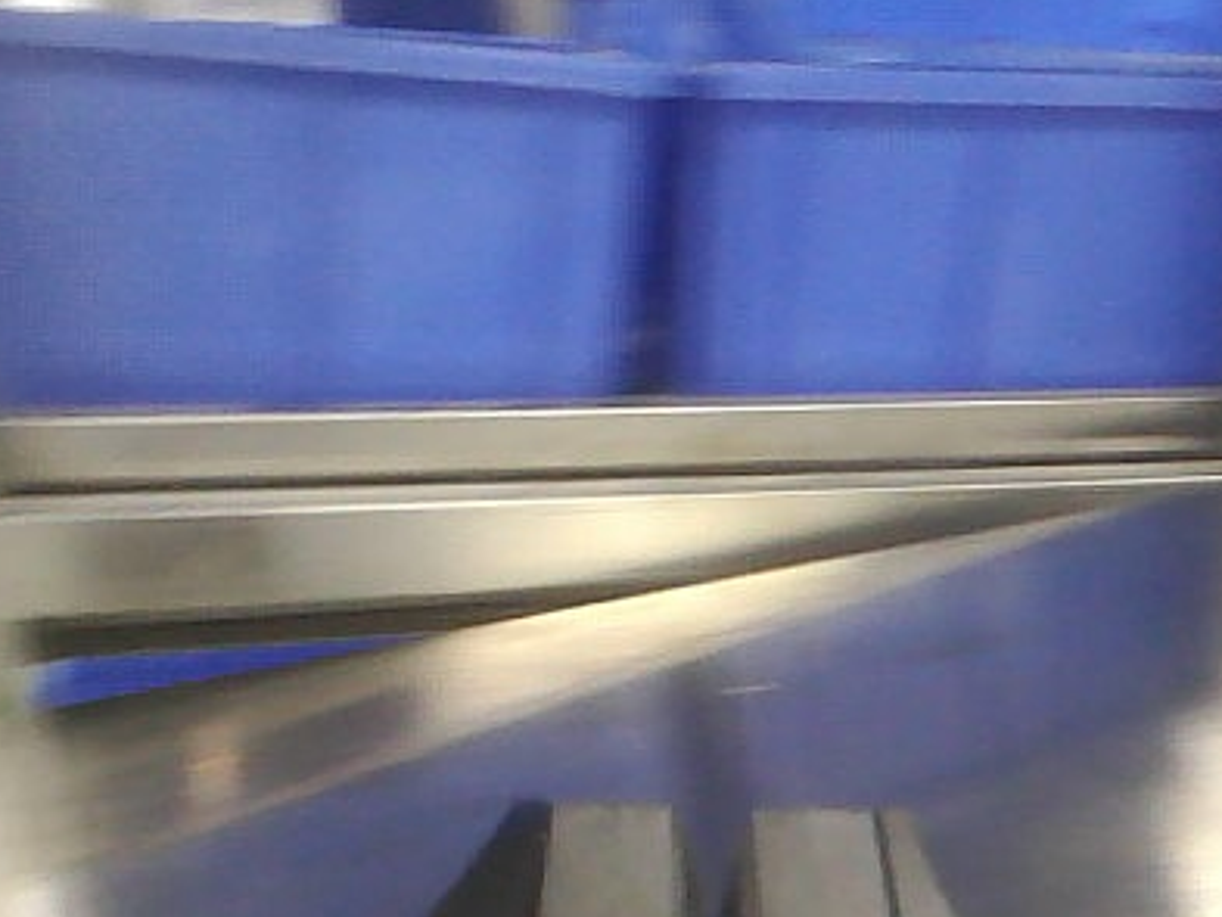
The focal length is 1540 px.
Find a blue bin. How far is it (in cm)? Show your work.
Position in the image: (194, 212)
Edges: (270, 408), (291, 30)
Size in the image = sqrt((291 - 270)^2 + (408 - 30)^2) = 379 px
True size ≈ 15.4 cm
Depth = focal length * true size / size in the image = 1540 * 15.4 / 379 = 62.6 cm
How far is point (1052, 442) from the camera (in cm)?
74.4
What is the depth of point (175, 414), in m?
0.63
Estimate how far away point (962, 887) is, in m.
0.41
